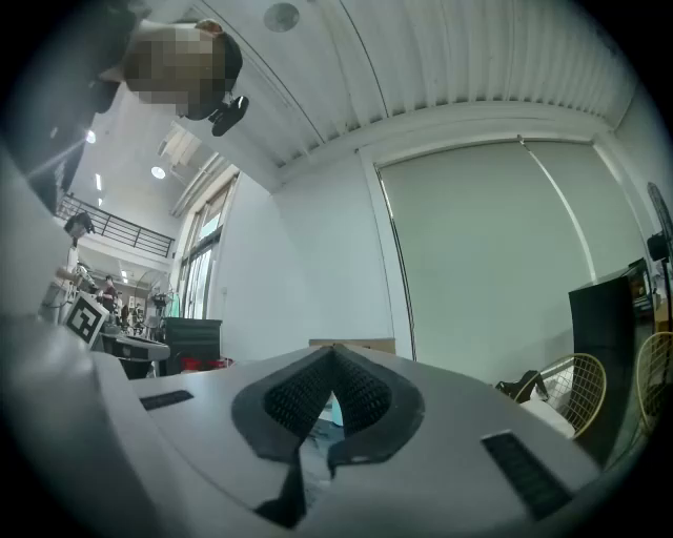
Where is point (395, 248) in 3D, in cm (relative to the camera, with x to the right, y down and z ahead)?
(43.0, -14.0, 103.9)

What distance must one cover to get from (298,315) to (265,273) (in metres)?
0.634

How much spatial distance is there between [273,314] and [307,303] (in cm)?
40.1

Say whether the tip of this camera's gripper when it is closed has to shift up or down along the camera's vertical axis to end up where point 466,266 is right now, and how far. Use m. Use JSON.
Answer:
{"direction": "up", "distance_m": 0.072}

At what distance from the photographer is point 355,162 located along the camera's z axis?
1460 mm

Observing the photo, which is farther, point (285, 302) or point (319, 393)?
point (285, 302)

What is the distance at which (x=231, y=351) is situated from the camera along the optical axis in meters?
1.575

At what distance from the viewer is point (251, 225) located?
6.580 feet

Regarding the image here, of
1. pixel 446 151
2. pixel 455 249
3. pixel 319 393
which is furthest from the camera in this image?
pixel 446 151

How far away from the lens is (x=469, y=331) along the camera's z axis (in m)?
0.862

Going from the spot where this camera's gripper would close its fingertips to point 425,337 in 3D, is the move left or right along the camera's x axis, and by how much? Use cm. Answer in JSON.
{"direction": "right", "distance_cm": 66.3}

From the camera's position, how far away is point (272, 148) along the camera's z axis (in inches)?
63.55

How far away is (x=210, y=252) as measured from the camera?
10.436 feet

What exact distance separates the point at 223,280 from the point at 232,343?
92.2 cm

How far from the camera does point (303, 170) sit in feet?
5.747

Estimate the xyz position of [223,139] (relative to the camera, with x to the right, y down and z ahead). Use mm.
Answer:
(-1134, -1344, 1161)

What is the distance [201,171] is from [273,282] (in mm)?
5210

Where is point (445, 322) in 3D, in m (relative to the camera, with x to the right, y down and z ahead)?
(0.794, 0.377, 0.954)

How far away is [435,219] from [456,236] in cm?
22.9

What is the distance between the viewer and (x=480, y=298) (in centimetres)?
88.2

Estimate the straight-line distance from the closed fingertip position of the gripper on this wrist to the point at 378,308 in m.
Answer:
0.974

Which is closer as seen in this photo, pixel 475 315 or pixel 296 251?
pixel 475 315

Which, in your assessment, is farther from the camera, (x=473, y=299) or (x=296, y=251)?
(x=296, y=251)

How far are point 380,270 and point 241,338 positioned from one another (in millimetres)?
1625

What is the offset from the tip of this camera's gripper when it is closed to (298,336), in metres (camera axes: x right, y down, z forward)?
(-0.281, 0.504, 1.116)

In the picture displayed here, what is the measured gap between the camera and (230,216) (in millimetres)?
2480

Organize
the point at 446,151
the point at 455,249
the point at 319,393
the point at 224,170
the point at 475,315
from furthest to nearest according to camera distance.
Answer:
the point at 224,170
the point at 446,151
the point at 455,249
the point at 475,315
the point at 319,393
